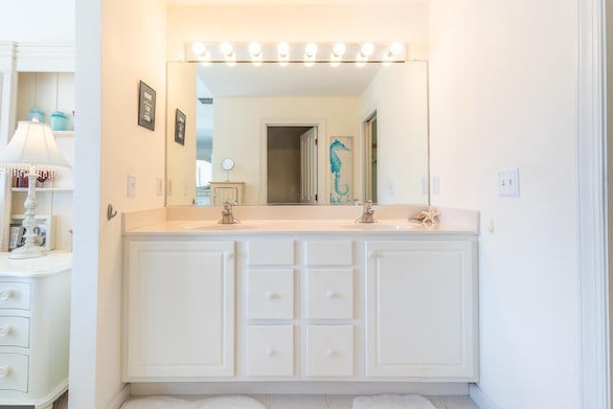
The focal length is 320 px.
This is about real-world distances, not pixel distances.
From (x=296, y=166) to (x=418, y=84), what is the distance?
100 centimetres

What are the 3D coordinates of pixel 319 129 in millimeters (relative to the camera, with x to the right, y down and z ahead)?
(88, -524, 2199)

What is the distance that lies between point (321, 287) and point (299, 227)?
1.26ft

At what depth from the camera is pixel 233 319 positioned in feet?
5.04

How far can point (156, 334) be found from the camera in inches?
59.7

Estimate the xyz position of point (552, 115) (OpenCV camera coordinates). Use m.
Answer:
(0.86, -0.31, 1.13)

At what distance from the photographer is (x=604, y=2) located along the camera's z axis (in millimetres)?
972

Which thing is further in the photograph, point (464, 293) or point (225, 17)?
point (225, 17)

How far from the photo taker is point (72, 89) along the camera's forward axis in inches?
74.5

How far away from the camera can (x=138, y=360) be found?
4.96 feet

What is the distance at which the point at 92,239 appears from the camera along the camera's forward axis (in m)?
1.30

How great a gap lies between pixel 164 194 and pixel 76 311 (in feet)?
3.00

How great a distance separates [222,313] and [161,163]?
107 cm

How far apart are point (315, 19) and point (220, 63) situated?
72cm

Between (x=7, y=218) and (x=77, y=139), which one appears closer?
(x=77, y=139)

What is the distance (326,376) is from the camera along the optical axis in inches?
61.0

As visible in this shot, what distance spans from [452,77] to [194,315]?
1.91 m

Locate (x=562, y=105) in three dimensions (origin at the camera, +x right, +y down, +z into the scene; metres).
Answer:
(0.86, -0.34, 1.09)

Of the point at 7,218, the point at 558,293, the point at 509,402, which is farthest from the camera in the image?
the point at 7,218

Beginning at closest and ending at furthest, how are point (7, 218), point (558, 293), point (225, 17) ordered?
point (558, 293), point (7, 218), point (225, 17)

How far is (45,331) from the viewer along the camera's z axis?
135cm

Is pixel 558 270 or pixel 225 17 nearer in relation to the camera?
pixel 558 270

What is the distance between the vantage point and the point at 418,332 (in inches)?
61.5
